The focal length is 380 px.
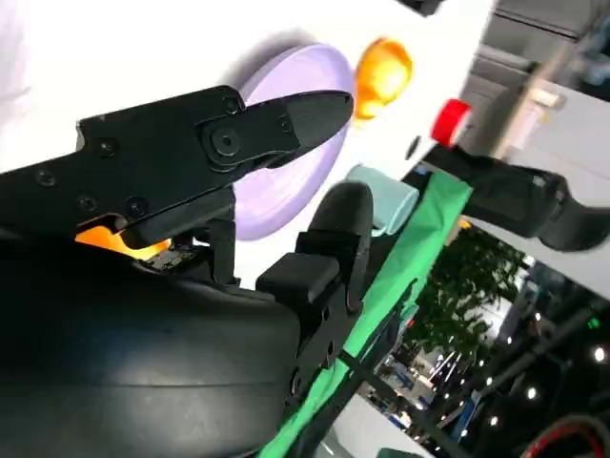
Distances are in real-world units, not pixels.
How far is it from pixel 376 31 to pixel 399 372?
16.236 ft

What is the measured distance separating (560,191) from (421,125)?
1.016 meters

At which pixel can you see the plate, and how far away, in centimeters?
(296, 182), 42.4 centimeters

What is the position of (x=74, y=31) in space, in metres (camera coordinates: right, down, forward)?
(-0.113, -0.099, 0.180)

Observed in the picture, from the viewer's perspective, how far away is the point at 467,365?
15.052 feet

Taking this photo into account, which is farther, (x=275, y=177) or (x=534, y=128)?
(x=534, y=128)

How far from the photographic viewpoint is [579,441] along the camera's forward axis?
4.138m

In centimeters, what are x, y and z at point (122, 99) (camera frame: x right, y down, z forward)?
(-10.8, -7.8, 21.8)

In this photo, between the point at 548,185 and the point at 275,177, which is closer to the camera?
the point at 275,177

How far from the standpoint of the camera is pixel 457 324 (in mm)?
4358

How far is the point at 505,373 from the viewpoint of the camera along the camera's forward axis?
478.2cm

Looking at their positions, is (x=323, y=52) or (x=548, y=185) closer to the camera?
(x=323, y=52)

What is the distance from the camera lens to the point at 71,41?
0.181 meters

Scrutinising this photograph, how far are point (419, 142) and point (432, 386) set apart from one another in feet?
15.079

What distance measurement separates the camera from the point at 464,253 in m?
4.195

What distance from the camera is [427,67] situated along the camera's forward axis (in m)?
0.589

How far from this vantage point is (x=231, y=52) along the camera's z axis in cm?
26.3

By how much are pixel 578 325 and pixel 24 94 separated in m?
5.453
